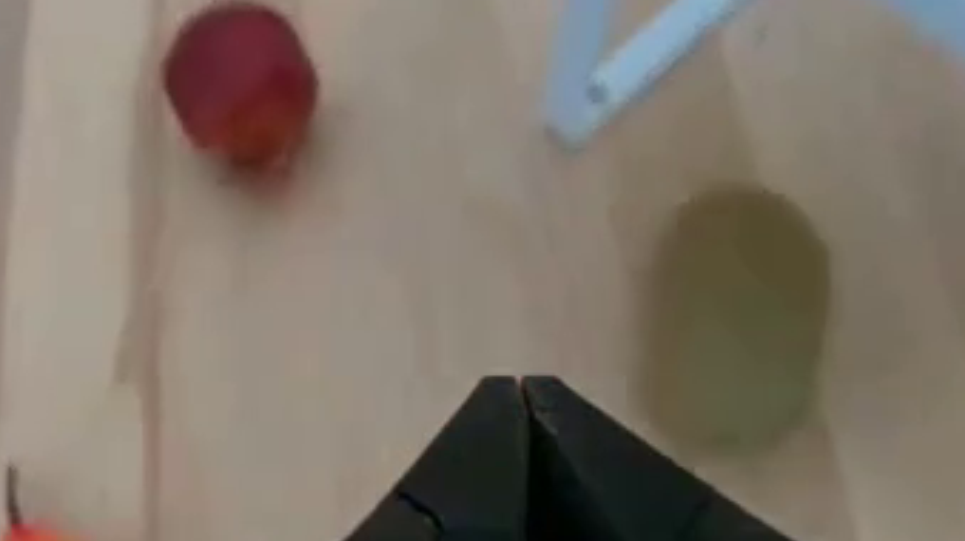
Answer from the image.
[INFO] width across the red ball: 4.4 cm
